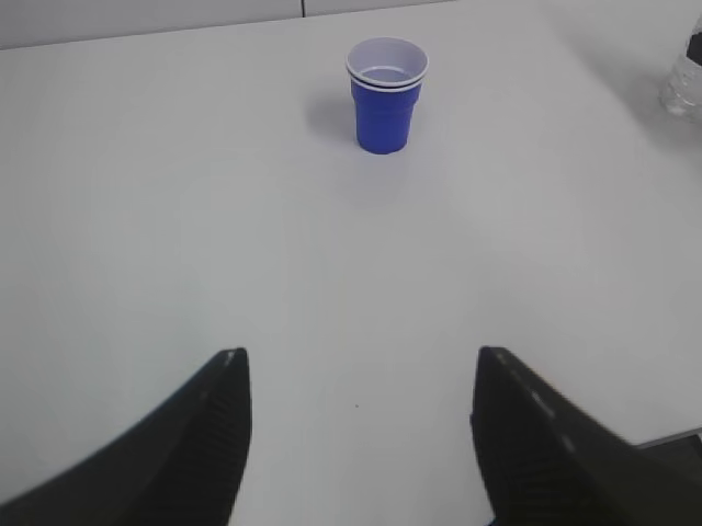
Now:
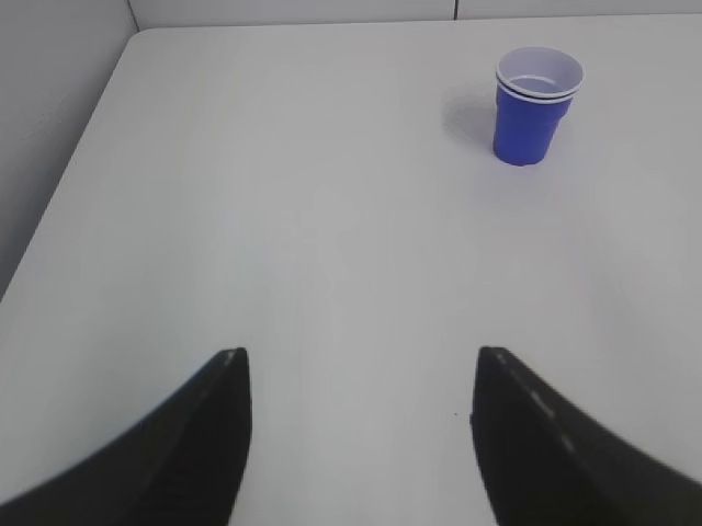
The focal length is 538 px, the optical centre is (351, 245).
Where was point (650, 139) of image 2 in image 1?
[496, 114]
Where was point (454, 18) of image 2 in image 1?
[303, 15]
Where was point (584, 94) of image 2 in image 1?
[431, 79]
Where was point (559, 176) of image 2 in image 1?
[422, 159]
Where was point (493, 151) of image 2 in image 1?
[358, 143]
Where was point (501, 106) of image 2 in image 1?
[358, 99]
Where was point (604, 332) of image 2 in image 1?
[483, 299]
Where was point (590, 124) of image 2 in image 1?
[442, 106]
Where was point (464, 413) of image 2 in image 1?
[369, 404]
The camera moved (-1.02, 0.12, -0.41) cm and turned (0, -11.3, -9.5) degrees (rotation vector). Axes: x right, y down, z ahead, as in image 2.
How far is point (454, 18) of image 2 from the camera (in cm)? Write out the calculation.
Same point in image 1: (303, 15)
Lens distortion: small
With the camera's turn undone = (303, 15) rotated by (0, 11.3, 9.5) degrees = (448, 17)
Disparity in x = 448 - 454 = -6 px, too small to triangulate
Estimated depth ≈ 67.9 cm
